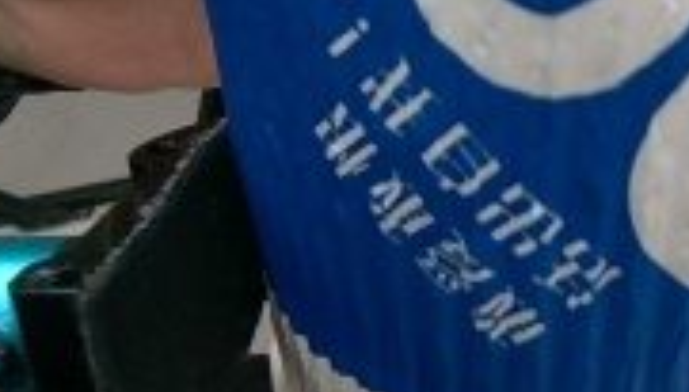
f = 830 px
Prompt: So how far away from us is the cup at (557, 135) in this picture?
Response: The camera is 0.063 m from the cup at (557, 135).

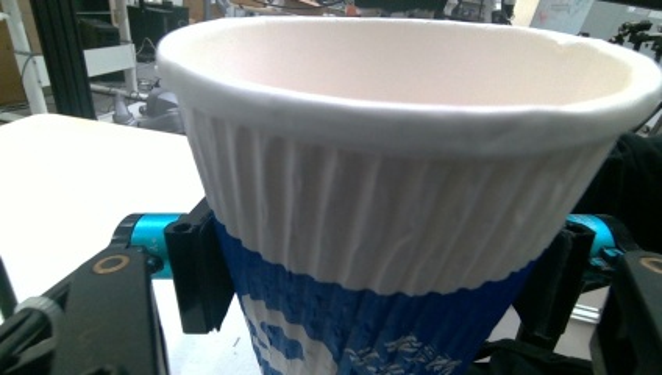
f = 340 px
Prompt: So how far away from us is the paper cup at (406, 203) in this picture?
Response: The camera is 0.048 m from the paper cup at (406, 203).

